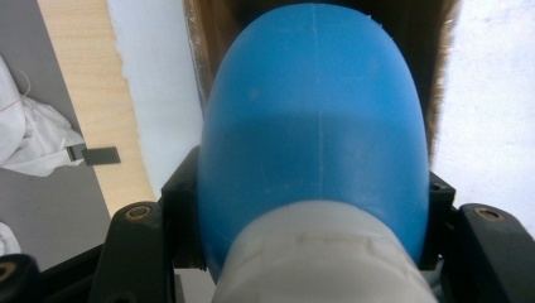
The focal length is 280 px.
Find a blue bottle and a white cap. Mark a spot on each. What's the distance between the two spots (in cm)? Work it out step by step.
Blue bottle: pixel (314, 135), depth ≈ 6.7 cm
White cap: pixel (317, 253), depth ≈ 5.1 cm
Difference across the image ≈ 2.3 cm
Depth difference = 6.7 - 5.1 = 1.6 cm
Distance = √(difference across the image² + depth difference²) = √(2.3² + 1.6²) = 2.8 cm
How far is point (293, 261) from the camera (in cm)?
5.0
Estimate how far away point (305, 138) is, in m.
0.07
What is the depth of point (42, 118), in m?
1.00
